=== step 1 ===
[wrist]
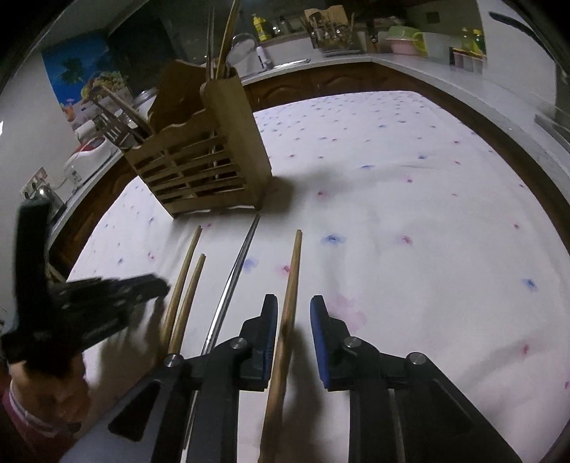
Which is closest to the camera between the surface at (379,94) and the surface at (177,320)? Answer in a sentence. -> Of the surface at (379,94) and the surface at (177,320), nearest the camera position is the surface at (177,320).
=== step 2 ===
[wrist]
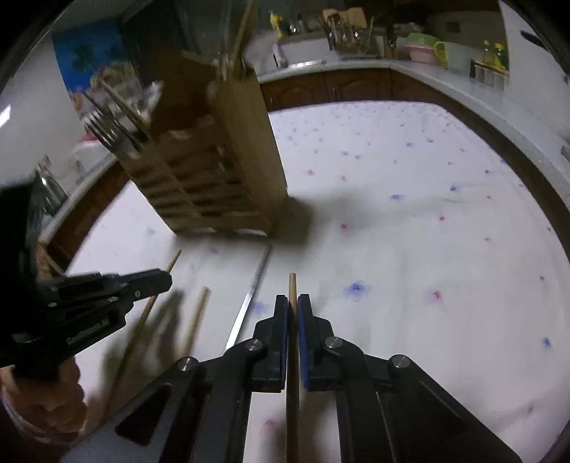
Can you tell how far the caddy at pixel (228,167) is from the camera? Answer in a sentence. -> From where the picture was taken, the caddy at pixel (228,167) is about 14.9 cm away.
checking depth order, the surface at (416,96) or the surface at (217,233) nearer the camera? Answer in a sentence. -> Between the surface at (416,96) and the surface at (217,233), the one closer to the camera is the surface at (217,233).
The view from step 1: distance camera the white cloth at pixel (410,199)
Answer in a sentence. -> The depth of the white cloth at pixel (410,199) is 17.6 cm.
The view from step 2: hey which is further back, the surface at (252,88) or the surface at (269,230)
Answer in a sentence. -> Between the surface at (252,88) and the surface at (269,230), the more distant from the lens is the surface at (269,230).
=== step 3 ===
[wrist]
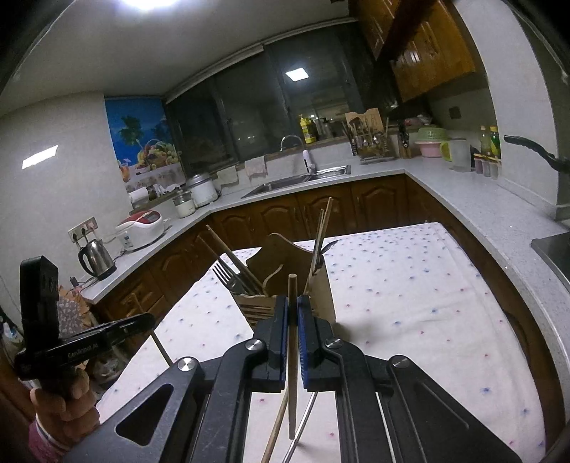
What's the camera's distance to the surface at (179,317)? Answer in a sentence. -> The depth of the surface at (179,317) is 50.9 cm.
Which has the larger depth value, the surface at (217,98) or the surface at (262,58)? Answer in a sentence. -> Seen from the camera, of the surface at (217,98) and the surface at (262,58) the further one is the surface at (217,98).
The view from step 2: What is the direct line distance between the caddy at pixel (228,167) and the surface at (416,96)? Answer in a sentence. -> A string stretched from the caddy at pixel (228,167) to the surface at (416,96) would measure 83.8 cm.
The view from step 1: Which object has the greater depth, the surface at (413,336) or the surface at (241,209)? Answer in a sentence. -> When the surface at (413,336) and the surface at (241,209) are compared by camera distance, the farther is the surface at (241,209).
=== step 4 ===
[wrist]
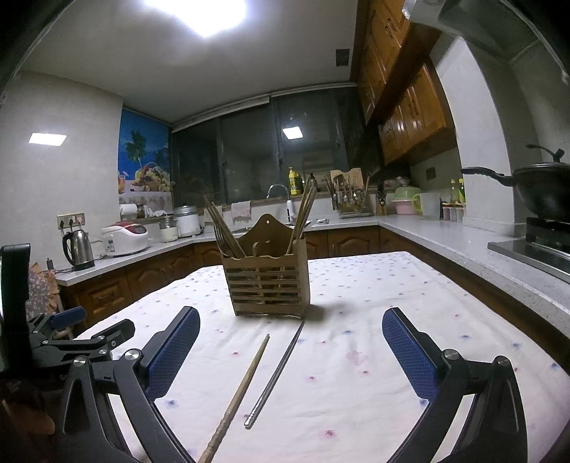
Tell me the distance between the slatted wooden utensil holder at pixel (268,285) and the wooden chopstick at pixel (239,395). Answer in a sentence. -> The segment joining the slatted wooden utensil holder at pixel (268,285) and the wooden chopstick at pixel (239,395) has a length of 20.7 cm.
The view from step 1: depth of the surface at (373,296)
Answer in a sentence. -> The surface at (373,296) appears at a camera distance of 13.5 cm.
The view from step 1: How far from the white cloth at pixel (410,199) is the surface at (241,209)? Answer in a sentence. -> The straight-line distance between the surface at (241,209) and the white cloth at pixel (410,199) is 17.1 cm.
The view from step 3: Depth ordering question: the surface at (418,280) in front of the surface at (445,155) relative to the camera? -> Yep.
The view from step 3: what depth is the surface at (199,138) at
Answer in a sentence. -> The surface at (199,138) has a depth from the camera of 210.7 cm.
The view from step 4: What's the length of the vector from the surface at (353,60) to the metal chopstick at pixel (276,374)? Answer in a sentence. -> Taking depth into account, the surface at (353,60) and the metal chopstick at pixel (276,374) are 224.9 cm apart.
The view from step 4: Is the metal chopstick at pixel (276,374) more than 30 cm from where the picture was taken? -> Nope.
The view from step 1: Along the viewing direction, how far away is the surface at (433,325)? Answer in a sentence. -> From where the picture was taken, the surface at (433,325) is about 10.8 cm away.
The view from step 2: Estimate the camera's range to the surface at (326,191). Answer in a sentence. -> The surface at (326,191) appears at a camera distance of 22.3 cm.
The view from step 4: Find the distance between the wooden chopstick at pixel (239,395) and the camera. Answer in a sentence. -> In camera coordinates, the wooden chopstick at pixel (239,395) has a depth of 19.4 cm.
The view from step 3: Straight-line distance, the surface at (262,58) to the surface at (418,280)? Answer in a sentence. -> Taking depth into account, the surface at (262,58) and the surface at (418,280) are 229.9 cm apart.
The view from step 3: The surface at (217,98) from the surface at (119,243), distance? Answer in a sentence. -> Going straight from the surface at (217,98) to the surface at (119,243) covers 171.8 cm.
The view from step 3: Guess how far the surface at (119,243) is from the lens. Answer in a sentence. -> The camera's distance to the surface at (119,243) comes out to 131.5 cm.
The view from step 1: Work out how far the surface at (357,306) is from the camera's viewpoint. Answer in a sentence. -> The surface at (357,306) sits 13.4 cm from the camera.
